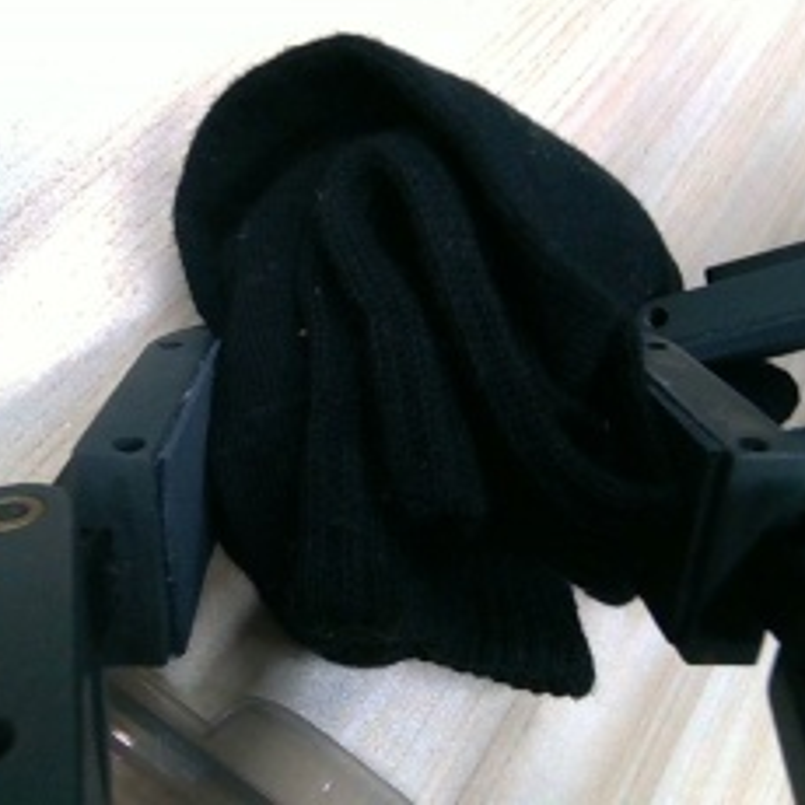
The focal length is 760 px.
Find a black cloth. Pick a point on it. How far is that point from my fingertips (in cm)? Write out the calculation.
Where the fingertips would meet: pixel (417, 435), depth ≈ 11.4 cm
Black cloth: pixel (428, 264), depth ≈ 8.4 cm
Forward = object depth - fingertip depth = 8.4 - 11.4 = -3.0 cm
Right of the fingertips ≈ -0.1 cm
Down from the fingertips ≈ -2.1 cm
Distance = √(forward² + right² + down²) = √((-3.0)² + (-0.1)² + (-2.1)²) = 3.7 cm
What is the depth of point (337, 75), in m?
0.091
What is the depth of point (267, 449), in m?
0.086
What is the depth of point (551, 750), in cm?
12.6
